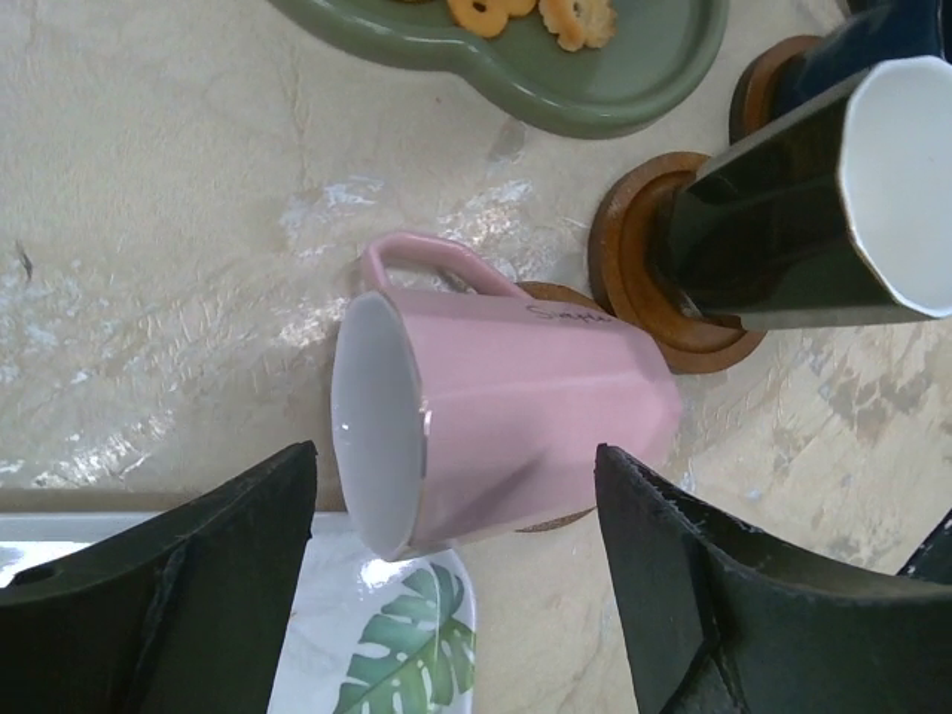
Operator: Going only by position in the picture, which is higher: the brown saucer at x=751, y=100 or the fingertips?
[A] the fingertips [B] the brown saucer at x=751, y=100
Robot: [B]
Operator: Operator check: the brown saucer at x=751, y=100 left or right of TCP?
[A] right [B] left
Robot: [A]
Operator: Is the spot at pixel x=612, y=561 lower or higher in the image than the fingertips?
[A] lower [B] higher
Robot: [A]
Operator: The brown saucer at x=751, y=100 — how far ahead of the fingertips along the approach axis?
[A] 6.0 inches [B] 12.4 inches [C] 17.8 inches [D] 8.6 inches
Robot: [D]
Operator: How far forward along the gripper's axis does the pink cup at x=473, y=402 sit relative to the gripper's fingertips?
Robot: 0.6 inches
